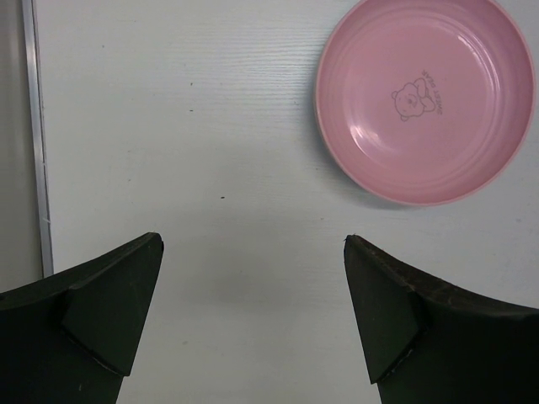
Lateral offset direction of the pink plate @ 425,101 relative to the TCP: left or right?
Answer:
Hmm, right.
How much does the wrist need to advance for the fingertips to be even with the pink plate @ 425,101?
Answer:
20.1 centimeters.
